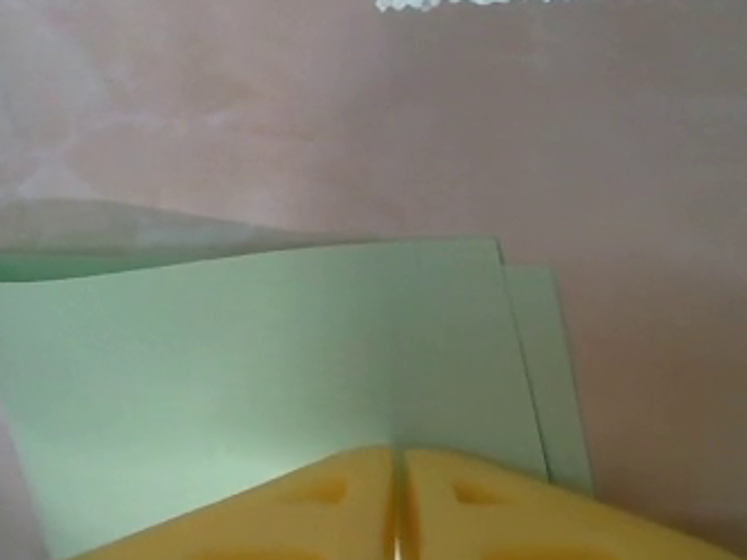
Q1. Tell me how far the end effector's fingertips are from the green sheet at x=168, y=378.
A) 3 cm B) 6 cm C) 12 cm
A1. A) 3 cm

